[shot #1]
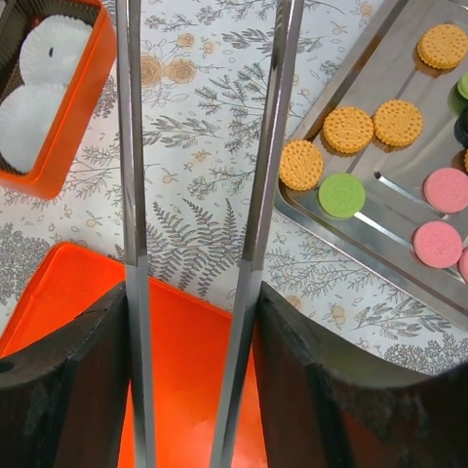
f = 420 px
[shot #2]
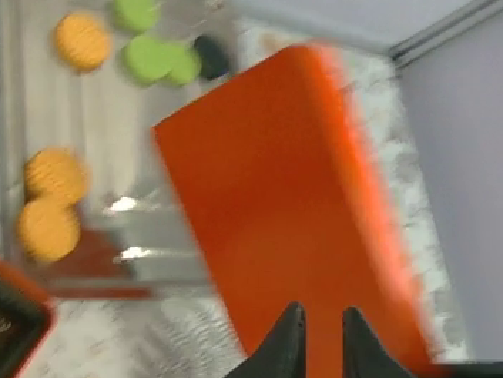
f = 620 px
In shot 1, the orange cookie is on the right.
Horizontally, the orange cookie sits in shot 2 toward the left.
